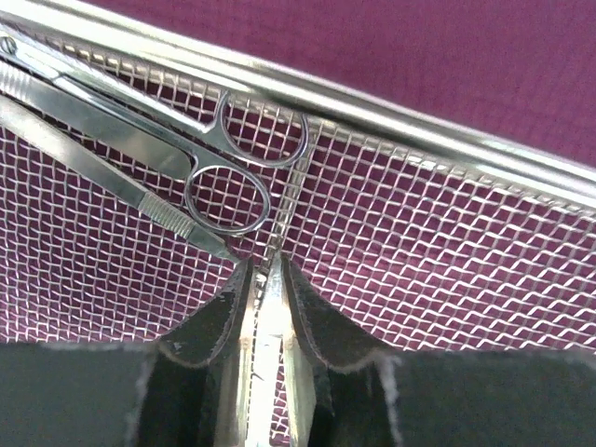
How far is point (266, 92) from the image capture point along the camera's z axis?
124mm

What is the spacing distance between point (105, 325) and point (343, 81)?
142mm

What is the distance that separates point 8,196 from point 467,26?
0.17 meters

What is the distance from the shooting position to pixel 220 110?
0.422ft

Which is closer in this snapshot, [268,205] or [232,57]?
[232,57]

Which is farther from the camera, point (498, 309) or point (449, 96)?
point (498, 309)

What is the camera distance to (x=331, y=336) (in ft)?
0.26

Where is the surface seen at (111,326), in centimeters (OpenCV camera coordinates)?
(-8.3, 4.6, 17.2)

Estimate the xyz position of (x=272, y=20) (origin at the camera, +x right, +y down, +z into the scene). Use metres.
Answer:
(-0.008, -0.062, 0.123)

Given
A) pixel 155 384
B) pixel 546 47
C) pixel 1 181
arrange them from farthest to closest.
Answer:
1. pixel 1 181
2. pixel 546 47
3. pixel 155 384

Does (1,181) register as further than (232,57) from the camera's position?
Yes

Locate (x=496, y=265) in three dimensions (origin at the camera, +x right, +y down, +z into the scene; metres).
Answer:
(0.071, 0.015, 0.148)

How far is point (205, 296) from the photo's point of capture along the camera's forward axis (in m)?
0.16

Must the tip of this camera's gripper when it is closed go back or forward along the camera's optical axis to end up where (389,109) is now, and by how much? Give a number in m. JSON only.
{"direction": "back", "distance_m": 0.023}

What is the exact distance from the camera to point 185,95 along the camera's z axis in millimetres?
128

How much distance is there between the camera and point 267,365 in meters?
0.17

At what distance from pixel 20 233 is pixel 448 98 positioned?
0.17 meters

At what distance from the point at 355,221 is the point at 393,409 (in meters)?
0.11

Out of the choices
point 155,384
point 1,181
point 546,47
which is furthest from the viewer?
point 1,181

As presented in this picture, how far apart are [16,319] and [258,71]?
0.16 m

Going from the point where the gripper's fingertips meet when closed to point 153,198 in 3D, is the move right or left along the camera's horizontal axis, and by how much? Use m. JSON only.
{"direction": "left", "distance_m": 0.041}

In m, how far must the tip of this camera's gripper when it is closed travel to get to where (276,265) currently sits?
0.004

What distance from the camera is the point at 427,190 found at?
13.8cm

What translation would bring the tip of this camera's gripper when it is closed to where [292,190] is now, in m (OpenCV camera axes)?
(0.010, -0.028, -0.009)

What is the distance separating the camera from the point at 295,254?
0.497 ft

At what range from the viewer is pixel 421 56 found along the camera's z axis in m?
0.12

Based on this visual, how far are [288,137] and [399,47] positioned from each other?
43 millimetres
